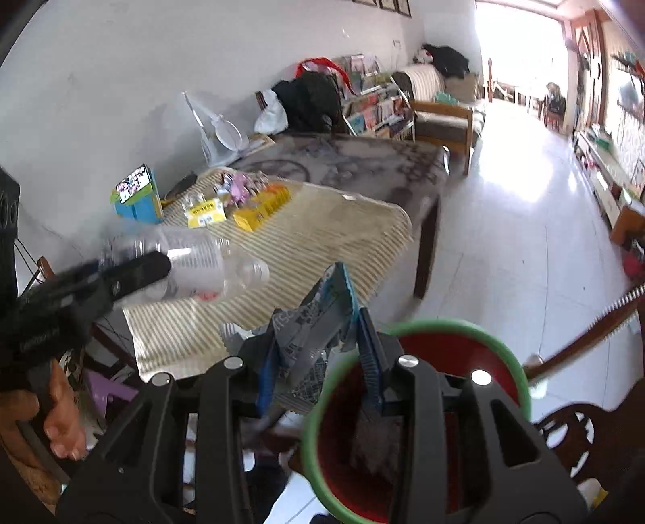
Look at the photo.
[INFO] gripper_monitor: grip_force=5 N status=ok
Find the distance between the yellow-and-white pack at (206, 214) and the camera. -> About 57.2cm.
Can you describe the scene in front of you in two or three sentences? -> I'm looking at a table partly covered by a striped cloth, with a clear bottle, some small packs and a few other items on it. A crumpled wrapper is between the gripper jaws, above a round bin with a green rim and a red inside. Beyond the table, a shiny tiled floor runs past a bookshelf and seating towards a bright opening.
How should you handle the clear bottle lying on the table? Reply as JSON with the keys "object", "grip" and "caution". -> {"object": "clear bottle", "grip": "close gently around the middle of its body", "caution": "it is lying on its side and could roll, and squeezing hard could crush it"}
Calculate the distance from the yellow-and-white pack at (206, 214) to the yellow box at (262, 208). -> About 17.0cm.
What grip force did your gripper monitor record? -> The recorded grip force was 5 N.
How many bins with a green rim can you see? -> Just one.
